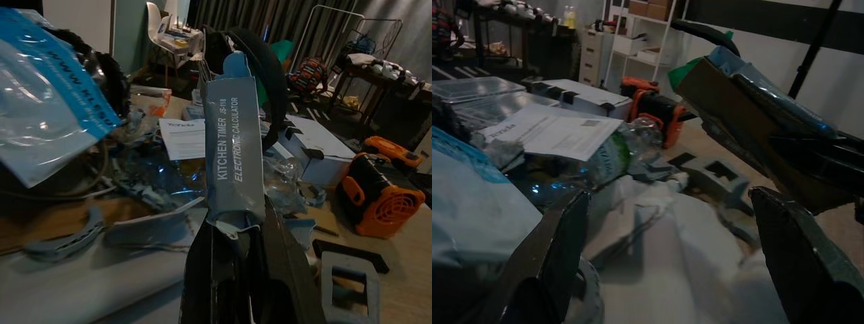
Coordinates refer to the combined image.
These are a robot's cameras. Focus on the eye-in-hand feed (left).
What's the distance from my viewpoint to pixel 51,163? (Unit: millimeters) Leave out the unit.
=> 217
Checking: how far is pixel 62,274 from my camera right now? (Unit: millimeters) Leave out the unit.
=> 186
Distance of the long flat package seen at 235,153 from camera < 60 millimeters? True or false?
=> False
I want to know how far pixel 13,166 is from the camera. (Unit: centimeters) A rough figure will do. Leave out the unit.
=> 19
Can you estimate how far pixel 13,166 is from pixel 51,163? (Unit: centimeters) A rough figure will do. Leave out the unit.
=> 3
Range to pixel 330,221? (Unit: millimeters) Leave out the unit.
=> 362
